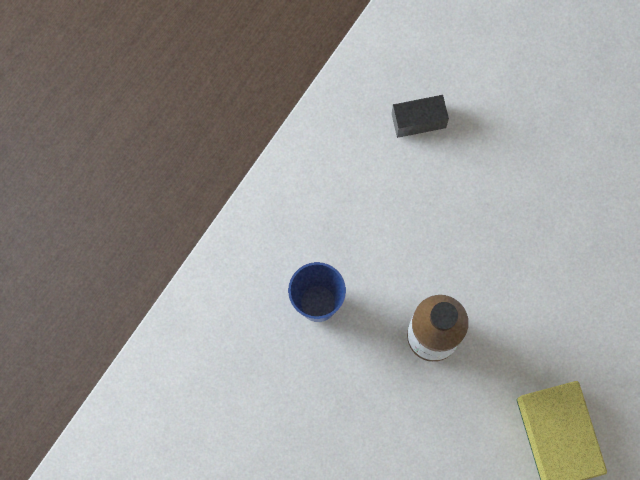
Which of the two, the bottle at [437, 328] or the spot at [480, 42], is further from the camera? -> spot at [480, 42]
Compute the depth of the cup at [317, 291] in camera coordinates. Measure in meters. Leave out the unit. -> 1.40
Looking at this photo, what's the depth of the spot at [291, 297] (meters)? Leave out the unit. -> 1.32
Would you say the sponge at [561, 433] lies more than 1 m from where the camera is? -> yes
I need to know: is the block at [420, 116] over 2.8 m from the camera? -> no
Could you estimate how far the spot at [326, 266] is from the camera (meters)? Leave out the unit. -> 1.32
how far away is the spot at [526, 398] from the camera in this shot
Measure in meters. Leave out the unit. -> 1.34
